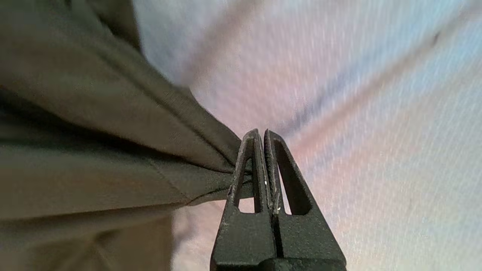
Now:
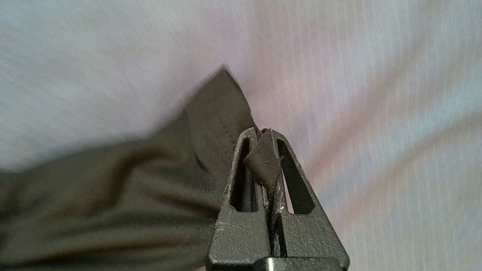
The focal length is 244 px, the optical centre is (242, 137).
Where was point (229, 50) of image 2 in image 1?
out of view
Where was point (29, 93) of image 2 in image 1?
out of view
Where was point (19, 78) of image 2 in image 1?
out of view
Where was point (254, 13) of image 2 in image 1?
out of view
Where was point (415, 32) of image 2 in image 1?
out of view
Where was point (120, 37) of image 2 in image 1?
out of view
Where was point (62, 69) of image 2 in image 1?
out of view
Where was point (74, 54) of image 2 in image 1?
out of view
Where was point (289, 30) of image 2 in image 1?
out of view
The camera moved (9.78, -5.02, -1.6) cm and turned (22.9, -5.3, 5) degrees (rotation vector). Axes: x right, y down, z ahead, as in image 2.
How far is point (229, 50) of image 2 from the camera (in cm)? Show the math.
Match in image 1: out of view, so can't triangulate
Estimated depth ≈ 18.1 cm
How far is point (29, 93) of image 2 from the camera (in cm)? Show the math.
Match in image 1: out of view, so can't triangulate
Estimated depth ≈ 17.6 cm
